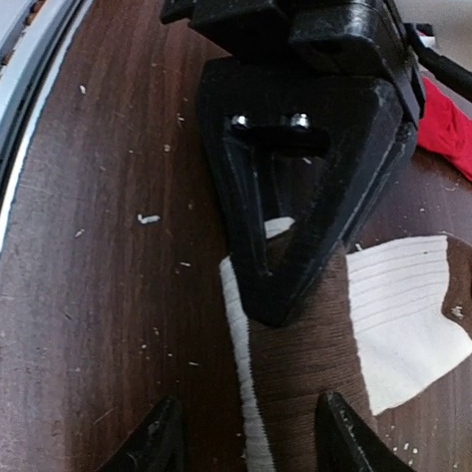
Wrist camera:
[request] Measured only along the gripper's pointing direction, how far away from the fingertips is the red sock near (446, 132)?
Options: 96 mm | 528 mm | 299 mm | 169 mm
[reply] 169 mm
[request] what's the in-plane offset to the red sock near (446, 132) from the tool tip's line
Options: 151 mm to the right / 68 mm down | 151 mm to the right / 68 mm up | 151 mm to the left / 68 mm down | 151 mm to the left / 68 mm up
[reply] 151 mm to the right / 68 mm up
